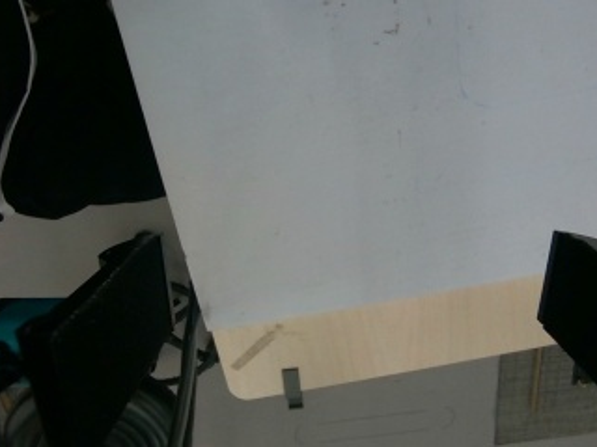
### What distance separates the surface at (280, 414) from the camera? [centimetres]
140.1 cm.

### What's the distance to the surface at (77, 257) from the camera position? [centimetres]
114.2 cm.

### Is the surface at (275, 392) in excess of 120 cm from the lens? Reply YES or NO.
NO.

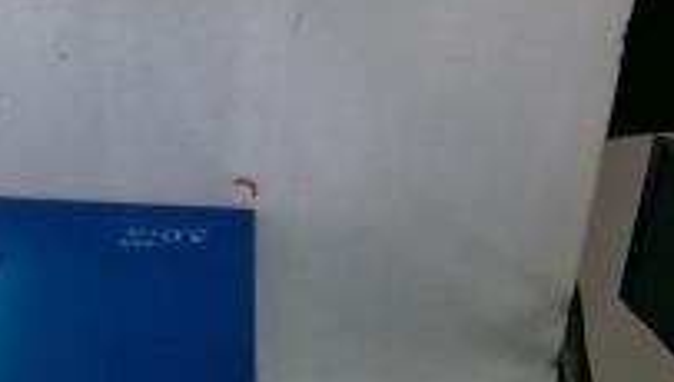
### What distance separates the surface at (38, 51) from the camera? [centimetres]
27.5 cm.

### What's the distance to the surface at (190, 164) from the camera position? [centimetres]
30.2 cm.

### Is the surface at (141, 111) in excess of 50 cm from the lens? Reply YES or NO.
NO.

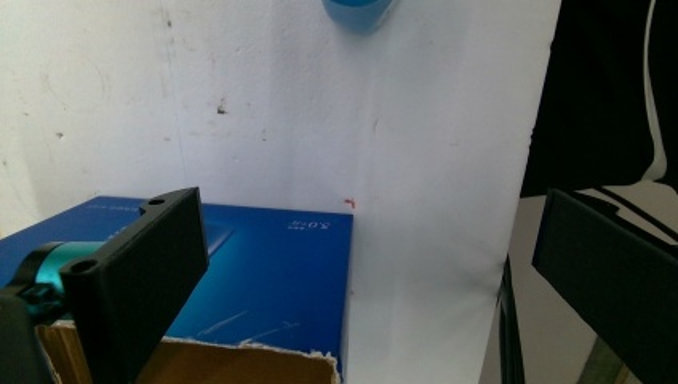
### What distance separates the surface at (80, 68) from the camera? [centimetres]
29.3 cm.

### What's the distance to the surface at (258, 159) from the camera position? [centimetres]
30.8 cm.

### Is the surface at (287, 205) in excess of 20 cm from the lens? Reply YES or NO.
YES.

